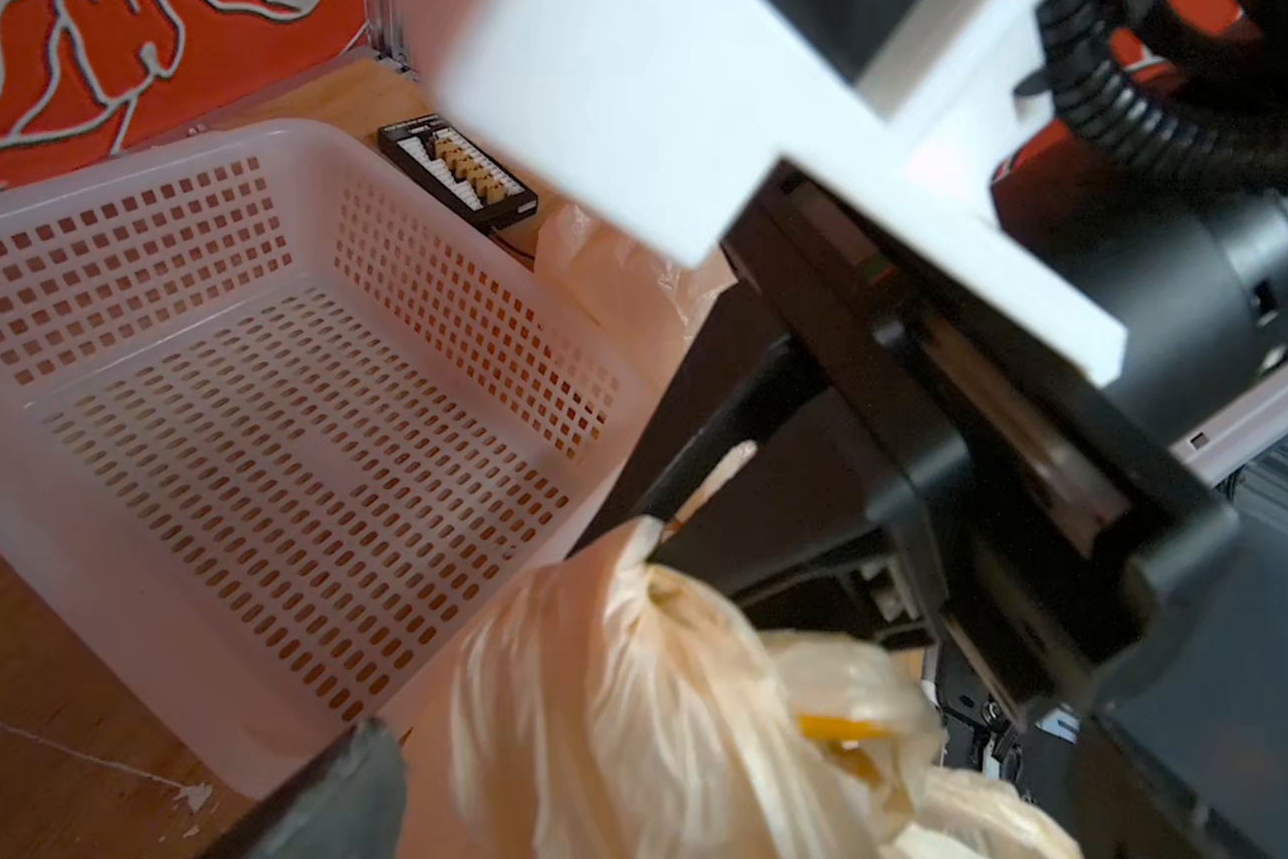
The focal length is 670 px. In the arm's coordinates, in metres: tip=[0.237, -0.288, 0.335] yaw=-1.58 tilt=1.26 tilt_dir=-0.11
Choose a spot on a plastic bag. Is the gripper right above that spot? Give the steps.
Plastic bag: at (692, 814)
Spot straight below the gripper: (725, 758)
Gap right in the picture ≈ -0.004 m
Gap up in the picture ≈ -0.006 m
Picture right, in the arm's axes = (cos(yaw), sin(yaw)) = (cos(-1.58), sin(-1.58)) = (-0.009, -1.000)
Picture up, in the arm's axes = (-sin(yaw), cos(yaw)) = (1.000, -0.009)
Move = gap right * picture right + gap up * picture up = -0.004 * (-0.009, -1.000) + (-0.006) * (1.000, -0.009) = (-0.006, 0.004) m
Target = tip + move = (0.237, -0.288) + (-0.006, 0.004) = (0.231, -0.284) m
Length of the move = sqrt((-0.006)^2 + 0.004^2) = 0.007 m
Lined up (within 0.02 m)? 0.007 < 0.02, so yes
